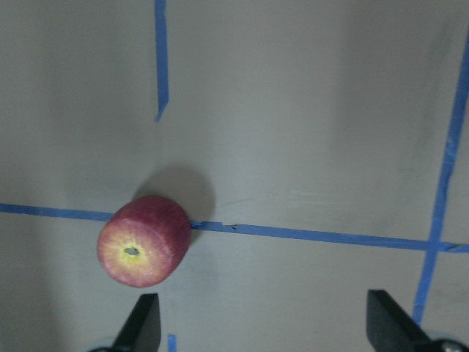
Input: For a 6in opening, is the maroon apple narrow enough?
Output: yes
